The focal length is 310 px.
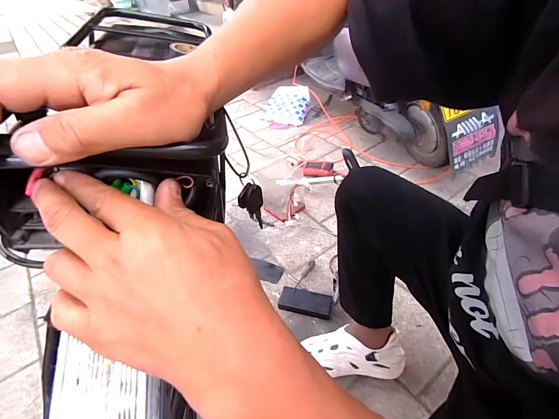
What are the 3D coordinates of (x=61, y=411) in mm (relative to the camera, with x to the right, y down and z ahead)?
(-150, 139, 213)

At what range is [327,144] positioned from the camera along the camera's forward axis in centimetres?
175.1

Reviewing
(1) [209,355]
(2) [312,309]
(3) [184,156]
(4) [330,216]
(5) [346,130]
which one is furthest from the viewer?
(5) [346,130]

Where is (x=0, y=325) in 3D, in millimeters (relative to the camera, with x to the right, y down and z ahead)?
(-929, 386, 1030)

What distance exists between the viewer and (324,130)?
1.84 meters

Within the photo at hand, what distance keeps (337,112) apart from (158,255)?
6.521 ft

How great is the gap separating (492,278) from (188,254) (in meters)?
0.31

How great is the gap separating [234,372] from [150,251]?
3.13 inches

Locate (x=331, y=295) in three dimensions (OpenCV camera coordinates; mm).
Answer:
(172, 282, 1020)

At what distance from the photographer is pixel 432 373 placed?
2.667 feet

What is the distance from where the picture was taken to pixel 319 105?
1.98 meters

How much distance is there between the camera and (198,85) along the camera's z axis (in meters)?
0.22

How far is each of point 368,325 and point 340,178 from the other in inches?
28.49

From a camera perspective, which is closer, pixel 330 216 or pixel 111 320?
pixel 111 320

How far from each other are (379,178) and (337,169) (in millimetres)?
929

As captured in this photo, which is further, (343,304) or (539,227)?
(343,304)

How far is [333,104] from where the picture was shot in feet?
6.49

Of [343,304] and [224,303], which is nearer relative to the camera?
[224,303]

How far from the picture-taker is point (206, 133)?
0.750ft

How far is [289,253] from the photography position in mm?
1170

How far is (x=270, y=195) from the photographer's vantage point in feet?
4.55

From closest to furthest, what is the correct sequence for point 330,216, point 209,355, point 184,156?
point 209,355, point 184,156, point 330,216

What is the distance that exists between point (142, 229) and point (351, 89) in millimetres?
1578
